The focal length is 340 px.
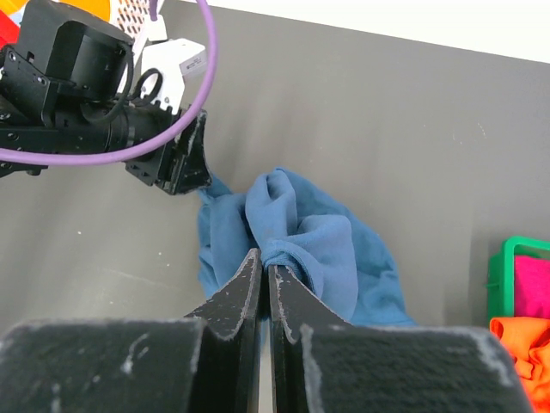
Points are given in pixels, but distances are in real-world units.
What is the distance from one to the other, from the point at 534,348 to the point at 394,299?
0.148 m

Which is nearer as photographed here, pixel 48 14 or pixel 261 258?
pixel 261 258

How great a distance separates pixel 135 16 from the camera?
574mm

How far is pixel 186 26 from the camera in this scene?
2.046 ft

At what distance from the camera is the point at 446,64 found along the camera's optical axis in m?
0.583

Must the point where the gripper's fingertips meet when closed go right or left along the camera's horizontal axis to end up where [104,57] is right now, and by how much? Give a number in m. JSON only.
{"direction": "left", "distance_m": 0.126}

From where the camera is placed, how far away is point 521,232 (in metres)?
0.490

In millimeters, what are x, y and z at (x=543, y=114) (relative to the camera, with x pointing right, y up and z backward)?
(445, 158, -551)

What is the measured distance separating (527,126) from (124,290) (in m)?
0.679

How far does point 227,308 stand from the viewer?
3.27 inches

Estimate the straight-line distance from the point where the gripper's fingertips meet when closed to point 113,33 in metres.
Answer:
0.220

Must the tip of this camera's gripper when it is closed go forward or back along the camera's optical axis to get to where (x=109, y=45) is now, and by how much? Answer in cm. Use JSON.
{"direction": "forward", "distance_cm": 10.1}

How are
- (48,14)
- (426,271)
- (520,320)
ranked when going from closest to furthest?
(48,14) < (520,320) < (426,271)

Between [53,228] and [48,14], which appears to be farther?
[53,228]

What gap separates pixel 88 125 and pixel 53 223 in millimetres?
309

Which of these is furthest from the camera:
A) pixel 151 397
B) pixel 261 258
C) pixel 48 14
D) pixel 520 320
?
pixel 520 320

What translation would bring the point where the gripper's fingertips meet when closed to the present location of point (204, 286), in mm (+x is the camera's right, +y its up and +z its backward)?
(-90, -83, -301)

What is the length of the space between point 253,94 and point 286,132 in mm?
94

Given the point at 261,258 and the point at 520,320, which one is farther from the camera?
the point at 520,320

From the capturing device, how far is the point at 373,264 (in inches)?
17.18

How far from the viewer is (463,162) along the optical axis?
52.6 centimetres

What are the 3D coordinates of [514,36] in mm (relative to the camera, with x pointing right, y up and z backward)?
(398, 287, -554)

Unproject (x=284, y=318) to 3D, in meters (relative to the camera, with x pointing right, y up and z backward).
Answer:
(0.002, -0.025, -0.076)

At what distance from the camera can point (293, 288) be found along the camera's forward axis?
0.321ft

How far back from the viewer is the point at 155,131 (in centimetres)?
33.8

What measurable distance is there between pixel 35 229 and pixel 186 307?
26.8 cm

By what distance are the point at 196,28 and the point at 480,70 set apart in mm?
515
